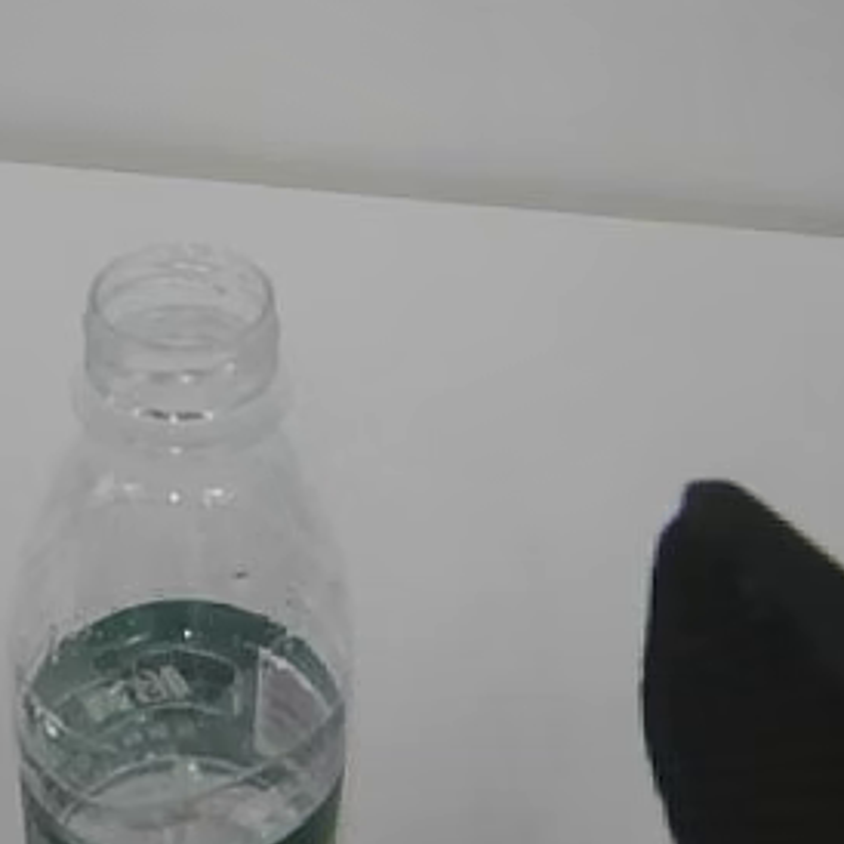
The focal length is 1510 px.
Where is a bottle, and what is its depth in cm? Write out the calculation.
Pixel: (183, 620)
Edge pixels: (13, 634), (346, 634)
Apparent span = 346 - 13 = 333 px
Actual span ≈ 5.9 cm
Distance = focal length * actual span / apparent span = 1510 * 5.9 / 333 = 26.8 cm
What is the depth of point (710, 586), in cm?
10.5
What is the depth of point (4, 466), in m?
0.443
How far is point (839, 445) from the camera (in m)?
0.460
